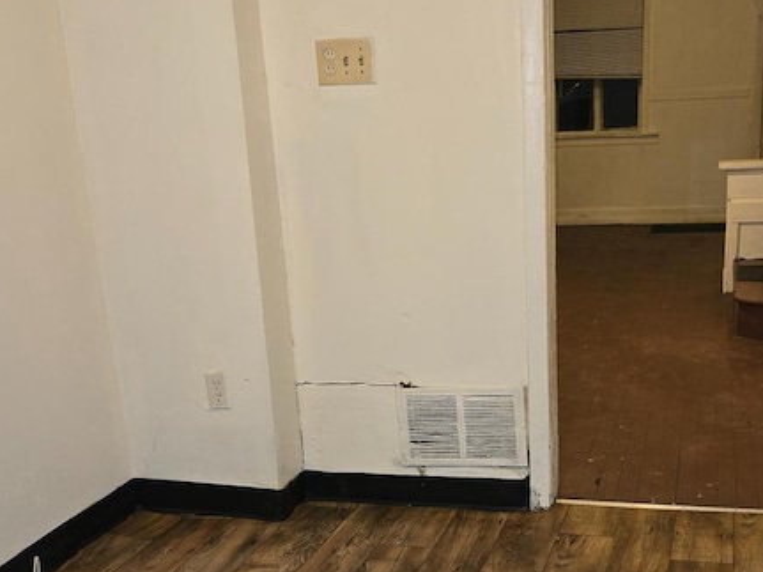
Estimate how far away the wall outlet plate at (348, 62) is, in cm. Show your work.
Edges: (315, 62), (374, 62)
Real span ~ 17.1 cm
Span in pixels = 374 - 315 = 59 px
Focal length ~ 970 px
Depth = focal length * real span / span in pixels = 970 * 17.1 / 59 = 281.1 cm
